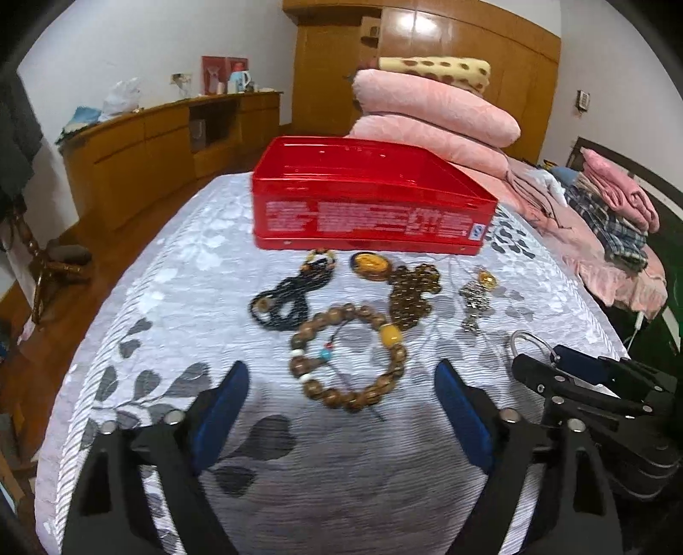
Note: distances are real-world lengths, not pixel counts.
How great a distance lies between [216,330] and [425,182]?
0.39 metres

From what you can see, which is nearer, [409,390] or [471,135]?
[409,390]

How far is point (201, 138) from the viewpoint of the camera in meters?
1.45

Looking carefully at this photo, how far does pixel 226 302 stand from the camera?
18.1 cm

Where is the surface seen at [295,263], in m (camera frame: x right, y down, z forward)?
(-0.040, -0.024, 0.224)

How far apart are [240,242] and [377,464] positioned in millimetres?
218

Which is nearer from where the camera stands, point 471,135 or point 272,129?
point 471,135

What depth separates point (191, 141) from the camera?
4.516 ft

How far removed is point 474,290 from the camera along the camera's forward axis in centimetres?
21.8

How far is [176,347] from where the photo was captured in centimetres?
14.5

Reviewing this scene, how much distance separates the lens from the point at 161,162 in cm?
116.4

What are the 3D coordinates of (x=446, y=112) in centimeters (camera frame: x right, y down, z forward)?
(36.9, -62.8, 71.3)

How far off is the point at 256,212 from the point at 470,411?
0.687 feet

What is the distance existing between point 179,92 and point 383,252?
2329 millimetres

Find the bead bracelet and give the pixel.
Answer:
(348, 356)

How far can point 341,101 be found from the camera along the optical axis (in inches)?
117.81

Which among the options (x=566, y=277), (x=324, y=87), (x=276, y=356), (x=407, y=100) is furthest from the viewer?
(x=324, y=87)

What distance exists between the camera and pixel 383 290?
210 mm
